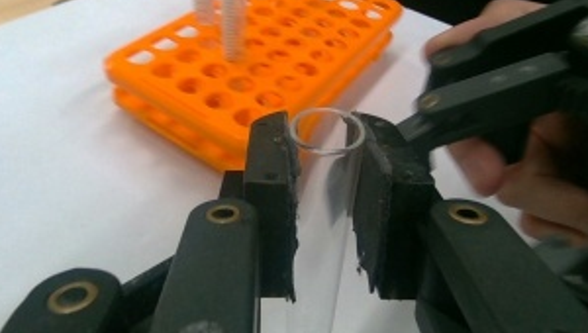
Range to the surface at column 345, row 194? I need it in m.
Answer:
0.099 m
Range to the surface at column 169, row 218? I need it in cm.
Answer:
25.1 cm
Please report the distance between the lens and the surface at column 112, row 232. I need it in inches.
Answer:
9.4 in
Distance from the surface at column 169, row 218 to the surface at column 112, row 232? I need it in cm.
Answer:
3.2 cm
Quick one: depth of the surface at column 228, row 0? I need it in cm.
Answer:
24.8 cm
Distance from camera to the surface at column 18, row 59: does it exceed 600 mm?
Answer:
no
